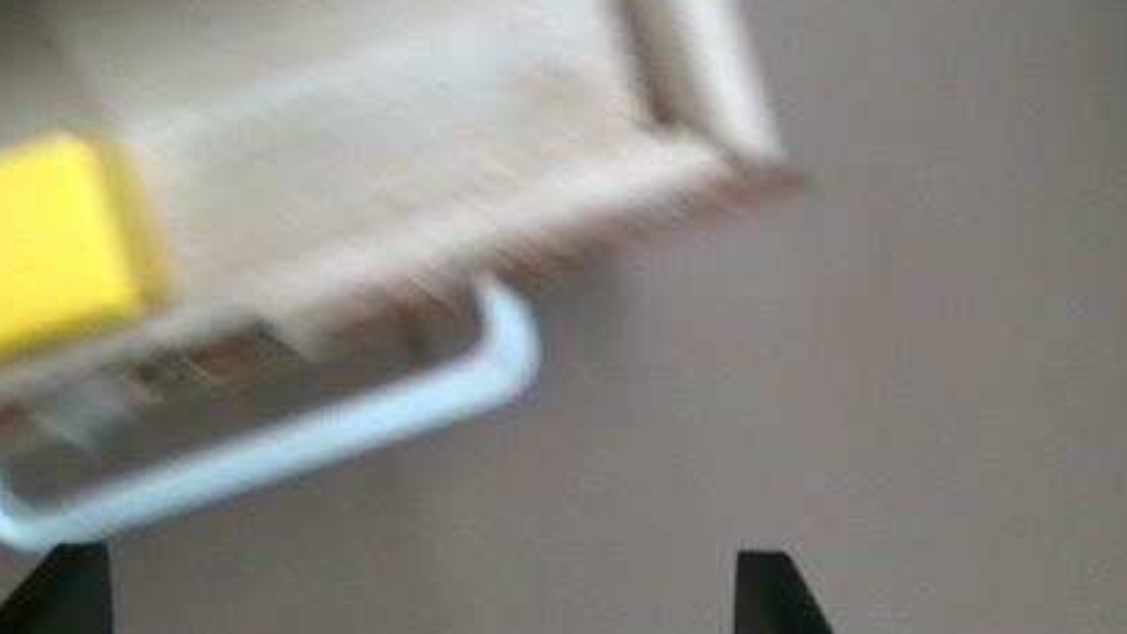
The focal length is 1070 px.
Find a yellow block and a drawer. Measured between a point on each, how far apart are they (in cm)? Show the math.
Yellow block: pixel (37, 240), depth ≈ 27.6 cm
Drawer: pixel (396, 75), depth ≈ 34.4 cm
Offset in the image plane ≈ 10.1 cm
Depth offset = 34.4 - 27.6 = 6.8 cm
Straight-line distance = √(offset in the image plane² + depth offset²) = √(10.1² + 6.8²) = 12.2 cm
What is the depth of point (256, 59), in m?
0.341
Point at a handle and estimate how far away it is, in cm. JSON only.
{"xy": [481, 380], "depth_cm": 32.4}
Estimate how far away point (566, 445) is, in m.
0.466
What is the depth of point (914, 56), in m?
0.481
